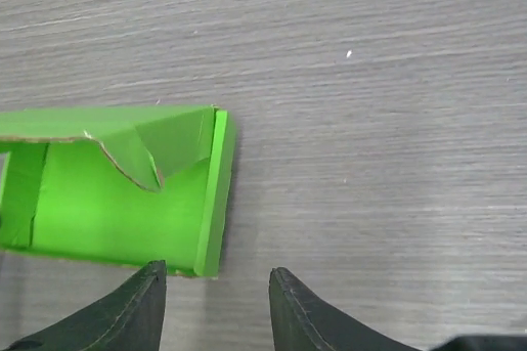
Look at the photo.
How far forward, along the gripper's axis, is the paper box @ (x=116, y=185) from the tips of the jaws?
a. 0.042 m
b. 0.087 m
b.
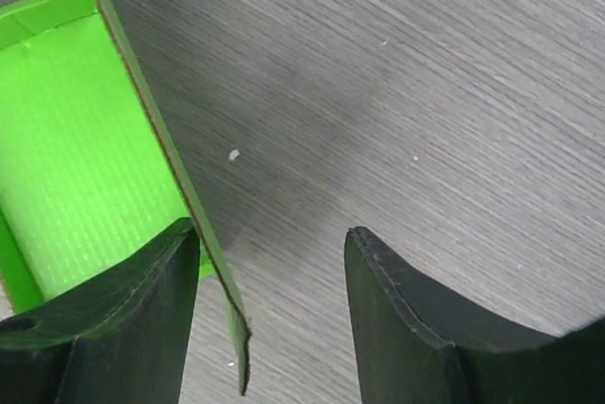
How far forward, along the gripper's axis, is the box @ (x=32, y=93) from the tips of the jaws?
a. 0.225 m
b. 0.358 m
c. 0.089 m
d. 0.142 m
c.
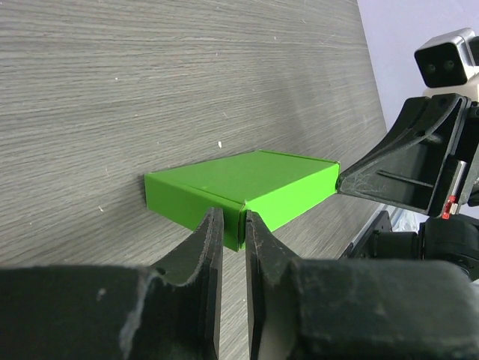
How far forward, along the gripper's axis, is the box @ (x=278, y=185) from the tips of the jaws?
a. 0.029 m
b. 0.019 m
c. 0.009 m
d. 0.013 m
a.
